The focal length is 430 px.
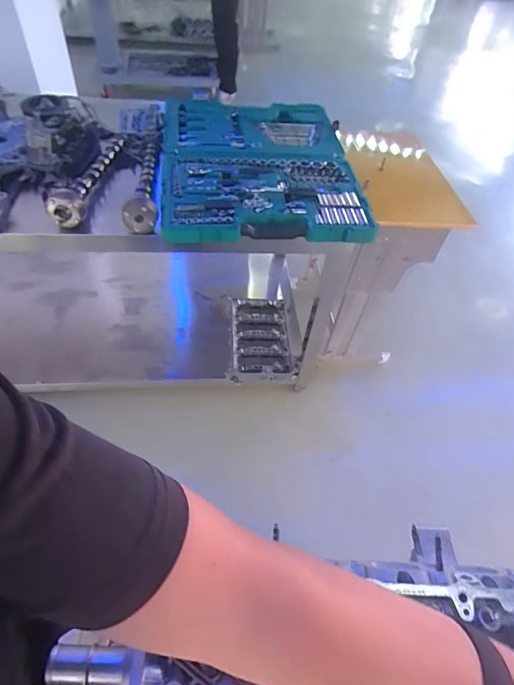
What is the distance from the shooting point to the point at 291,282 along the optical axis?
2.168 m

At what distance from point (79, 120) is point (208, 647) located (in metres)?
1.512

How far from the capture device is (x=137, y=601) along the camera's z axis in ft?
0.580

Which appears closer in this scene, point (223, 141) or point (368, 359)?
point (223, 141)

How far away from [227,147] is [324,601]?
138.2 centimetres

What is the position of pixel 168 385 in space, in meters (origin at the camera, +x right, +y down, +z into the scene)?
(-0.333, 0.163, 1.630)

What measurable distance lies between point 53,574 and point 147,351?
5.504ft

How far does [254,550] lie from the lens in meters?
0.214

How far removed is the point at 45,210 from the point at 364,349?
4.088 ft

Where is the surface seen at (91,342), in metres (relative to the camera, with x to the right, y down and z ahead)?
(-0.670, -0.001, 1.758)

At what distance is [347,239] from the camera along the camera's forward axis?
1.099m

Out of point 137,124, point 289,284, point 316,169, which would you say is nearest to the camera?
point 316,169

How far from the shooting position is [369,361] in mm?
1828

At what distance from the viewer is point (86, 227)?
107.5 centimetres

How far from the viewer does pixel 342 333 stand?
170.1cm

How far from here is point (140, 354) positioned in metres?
1.801

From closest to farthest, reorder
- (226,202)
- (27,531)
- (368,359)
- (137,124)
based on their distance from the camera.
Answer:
(27,531) → (226,202) → (137,124) → (368,359)

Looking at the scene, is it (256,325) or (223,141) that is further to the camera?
(256,325)

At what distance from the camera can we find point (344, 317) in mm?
1622

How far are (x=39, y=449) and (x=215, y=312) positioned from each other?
165.7 centimetres

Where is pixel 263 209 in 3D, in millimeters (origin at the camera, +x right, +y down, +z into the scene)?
(17, -346, 1130)

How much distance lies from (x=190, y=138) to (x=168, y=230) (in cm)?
52.5

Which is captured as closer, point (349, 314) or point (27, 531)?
point (27, 531)
